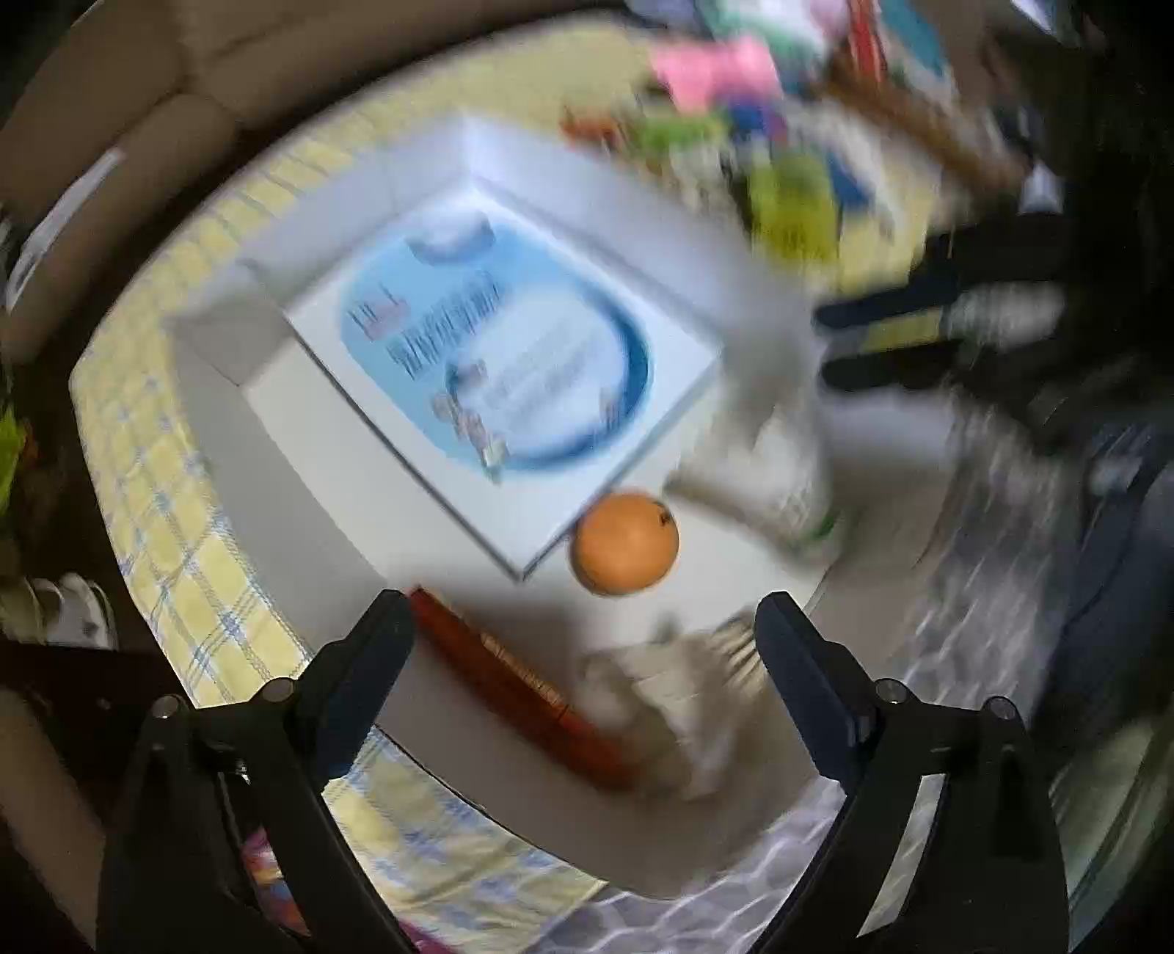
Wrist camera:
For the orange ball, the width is 4.7 cm.
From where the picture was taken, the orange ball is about 18.5 cm away.
